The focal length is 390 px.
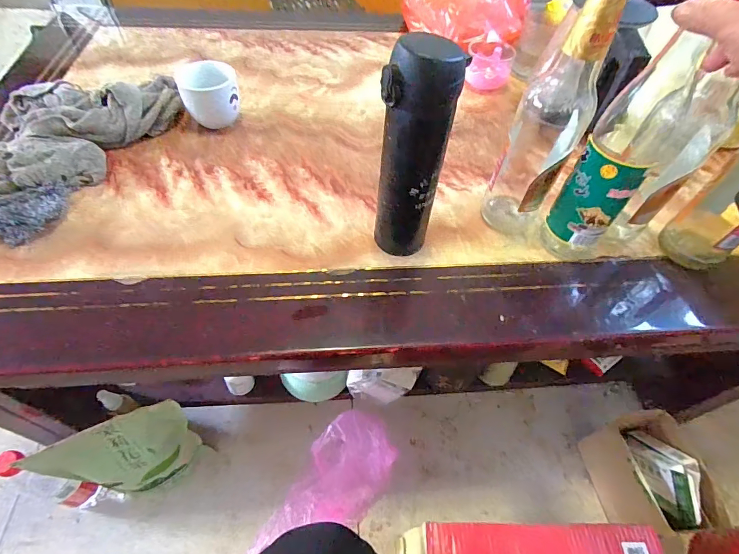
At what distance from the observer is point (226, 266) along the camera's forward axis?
16.94 inches

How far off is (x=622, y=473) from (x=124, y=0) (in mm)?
2003

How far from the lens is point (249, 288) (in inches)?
16.24

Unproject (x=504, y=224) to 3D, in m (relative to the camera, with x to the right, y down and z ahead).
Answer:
(0.168, -0.066, 0.486)

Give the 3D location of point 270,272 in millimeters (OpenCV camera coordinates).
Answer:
(-108, -5, 427)

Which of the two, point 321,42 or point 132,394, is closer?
point 132,394

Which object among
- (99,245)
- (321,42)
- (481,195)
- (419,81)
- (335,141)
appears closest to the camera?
(419,81)

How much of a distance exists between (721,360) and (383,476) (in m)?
0.625

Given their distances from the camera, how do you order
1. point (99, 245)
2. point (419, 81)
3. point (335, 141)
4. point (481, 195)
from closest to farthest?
1. point (419, 81)
2. point (99, 245)
3. point (481, 195)
4. point (335, 141)

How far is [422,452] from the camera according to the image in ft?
2.540

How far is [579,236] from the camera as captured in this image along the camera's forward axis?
1.405ft

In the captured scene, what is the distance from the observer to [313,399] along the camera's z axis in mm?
687

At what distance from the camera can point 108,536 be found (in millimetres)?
691

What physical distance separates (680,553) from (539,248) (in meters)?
0.648

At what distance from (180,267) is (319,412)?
0.499 meters

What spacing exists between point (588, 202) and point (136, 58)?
0.776 m

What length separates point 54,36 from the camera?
85.5 cm

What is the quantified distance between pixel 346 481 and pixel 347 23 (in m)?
1.550

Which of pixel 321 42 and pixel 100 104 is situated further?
pixel 321 42

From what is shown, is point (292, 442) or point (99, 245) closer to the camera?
point (99, 245)

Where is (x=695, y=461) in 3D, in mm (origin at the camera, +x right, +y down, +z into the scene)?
(522, 295, 625)

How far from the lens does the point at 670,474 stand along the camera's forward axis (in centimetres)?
61.9

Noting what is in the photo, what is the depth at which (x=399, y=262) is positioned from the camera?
1.459 feet
